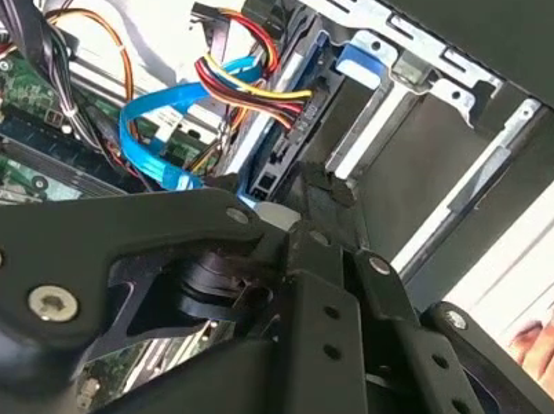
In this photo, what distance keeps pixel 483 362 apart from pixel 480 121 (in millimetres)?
117

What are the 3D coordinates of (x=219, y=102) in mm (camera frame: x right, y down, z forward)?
(-38, -70, 371)

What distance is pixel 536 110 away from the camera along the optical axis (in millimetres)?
197

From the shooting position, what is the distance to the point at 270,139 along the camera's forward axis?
0.758 feet

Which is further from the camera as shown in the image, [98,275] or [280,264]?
[280,264]

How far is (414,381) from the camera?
0.09 metres

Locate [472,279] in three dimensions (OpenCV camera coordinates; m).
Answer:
(0.160, 0.060, 0.447)

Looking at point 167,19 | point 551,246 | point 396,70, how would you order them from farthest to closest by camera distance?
point 551,246
point 167,19
point 396,70

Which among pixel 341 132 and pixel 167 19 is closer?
pixel 341 132

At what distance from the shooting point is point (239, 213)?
120mm

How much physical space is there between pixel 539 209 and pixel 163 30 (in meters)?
0.30

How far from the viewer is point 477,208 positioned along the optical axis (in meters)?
0.21

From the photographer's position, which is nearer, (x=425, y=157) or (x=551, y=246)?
(x=425, y=157)

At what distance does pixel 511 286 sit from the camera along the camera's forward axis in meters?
0.45

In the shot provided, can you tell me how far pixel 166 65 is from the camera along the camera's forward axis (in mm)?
363

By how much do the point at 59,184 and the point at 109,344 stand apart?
325 mm

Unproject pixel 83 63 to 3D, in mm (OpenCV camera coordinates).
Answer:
(-126, -93, 360)

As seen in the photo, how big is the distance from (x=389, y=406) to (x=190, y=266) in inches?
1.81

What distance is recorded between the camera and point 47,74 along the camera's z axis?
0.28 m

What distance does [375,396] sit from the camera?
0.09m

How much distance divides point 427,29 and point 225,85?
3.03 inches

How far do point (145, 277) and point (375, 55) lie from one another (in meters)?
0.13

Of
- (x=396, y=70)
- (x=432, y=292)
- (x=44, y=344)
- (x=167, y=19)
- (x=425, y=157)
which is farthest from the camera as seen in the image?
(x=167, y=19)
